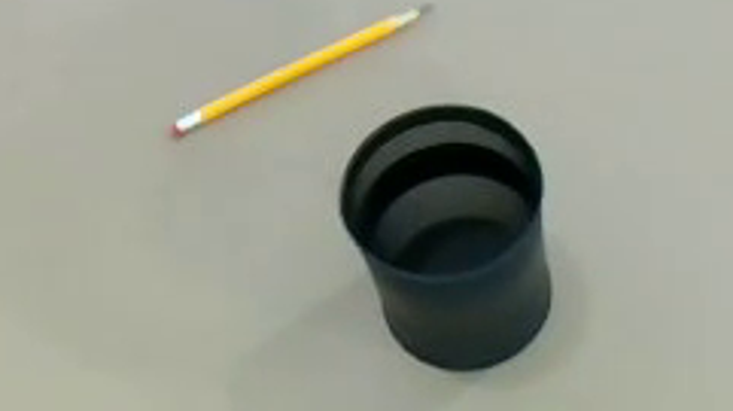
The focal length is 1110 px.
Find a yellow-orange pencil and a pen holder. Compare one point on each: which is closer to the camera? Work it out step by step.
Yellow-orange pencil: at (281, 77), depth ~ 59.2 cm
Pen holder: at (442, 184), depth ~ 49.3 cm
Compare the depths: 49.3 < 59.2
Closer: pen holder
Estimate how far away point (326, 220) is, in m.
0.559
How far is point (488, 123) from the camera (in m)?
0.456
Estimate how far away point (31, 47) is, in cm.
63.8
